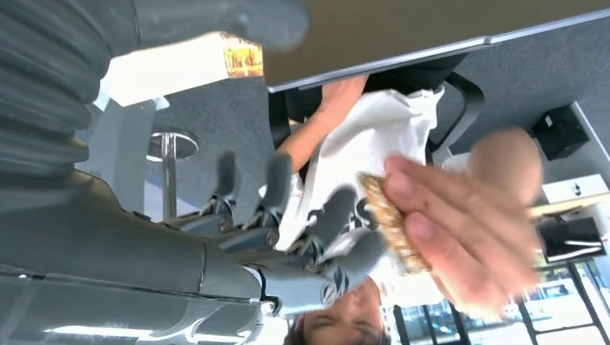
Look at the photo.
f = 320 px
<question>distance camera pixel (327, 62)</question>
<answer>Around 8.2 inches.</answer>
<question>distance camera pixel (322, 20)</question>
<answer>Around 9.0 inches.</answer>
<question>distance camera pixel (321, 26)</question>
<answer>Around 8.9 inches.</answer>
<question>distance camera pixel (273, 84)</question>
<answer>Around 8.0 inches.</answer>
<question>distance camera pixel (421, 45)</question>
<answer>Around 8.0 inches.</answer>
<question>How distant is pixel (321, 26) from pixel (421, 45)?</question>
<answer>Around 2.8 inches.</answer>
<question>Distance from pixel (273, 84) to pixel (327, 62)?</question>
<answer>Around 1.5 inches.</answer>
